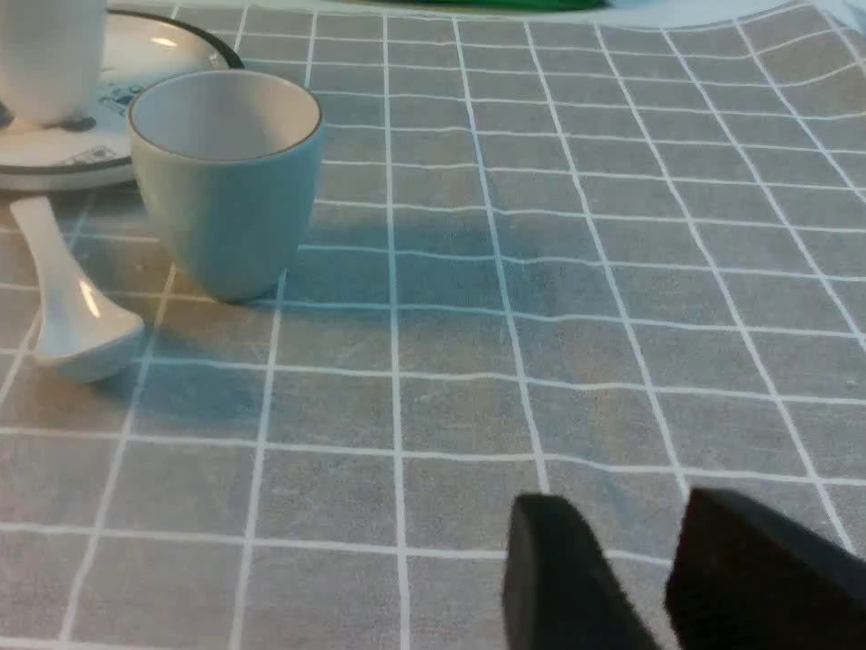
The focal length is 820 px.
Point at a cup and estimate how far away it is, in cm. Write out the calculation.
Pixel: (226, 134)
Edges: (219, 71), (246, 299)
Size in the image = √((246 - 219)² + (299 - 71)²) = 230 px
Physical size ≈ 9.3 cm
Depth = focal length × physical size / size in the image = 820 × 9.3 / 230 = 33.2 cm
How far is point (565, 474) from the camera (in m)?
0.284
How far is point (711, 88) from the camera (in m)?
0.517
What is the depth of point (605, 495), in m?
0.279
